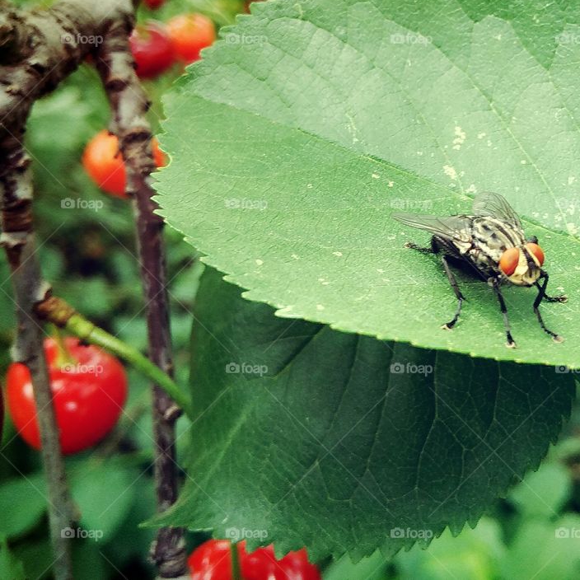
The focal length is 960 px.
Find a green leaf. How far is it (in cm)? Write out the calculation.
Pixel: (350, 432)
Opposite edges: (195, 423), (554, 439)
Span in the image = √((554 - 195)² + (439 - 423)²) = 359 px
Physical span ≈ 4.0 cm
Depth = focal length × physical span / span in the image = 960 × 4.0 / 359 = 10.7 cm
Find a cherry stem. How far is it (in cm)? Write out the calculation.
Pixel: (112, 345)
Opposite edges: (43, 301), (191, 401)
Span in the image = √((191 - 43)² + (401 - 301)²) = 179 px
Physical span ≈ 2.0 cm
Depth = focal length × physical span / span in the image = 960 × 2.0 / 179 = 10.7 cm
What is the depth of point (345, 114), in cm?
10.6
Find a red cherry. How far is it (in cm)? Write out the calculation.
Pixel: (71, 395)
Opposite edges: (8, 411), (125, 381)
Span in the image = √((125 - 8)² + (411 - 381)²) = 121 px
Physical span ≈ 1.7 cm
Depth = focal length × physical span / span in the image = 960 × 1.7 / 121 = 13.5 cm
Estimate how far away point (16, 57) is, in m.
0.099
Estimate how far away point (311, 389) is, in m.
0.108
